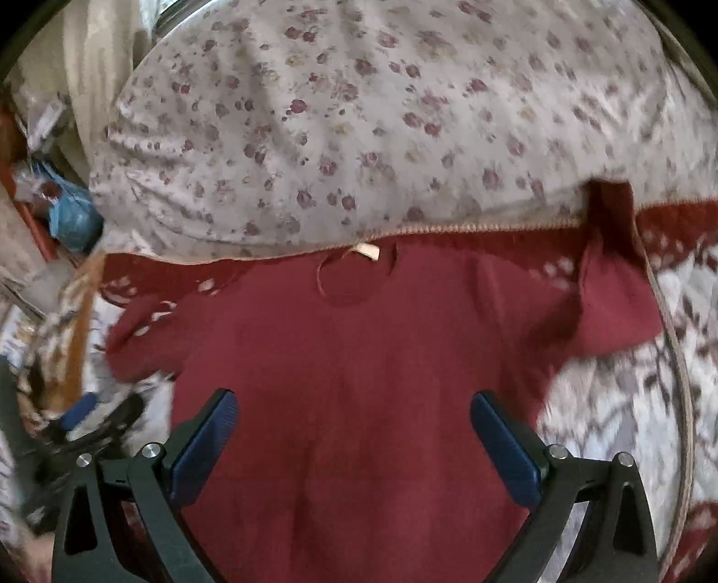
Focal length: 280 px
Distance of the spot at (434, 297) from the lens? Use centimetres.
28.3cm
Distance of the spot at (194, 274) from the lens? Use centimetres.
48.3cm
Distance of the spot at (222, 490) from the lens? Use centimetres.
19.1cm
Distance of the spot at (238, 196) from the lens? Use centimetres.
41.8cm
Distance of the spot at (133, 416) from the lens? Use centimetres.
15.1cm
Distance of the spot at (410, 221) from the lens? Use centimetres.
38.2cm
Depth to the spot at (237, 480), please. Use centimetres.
19.5cm
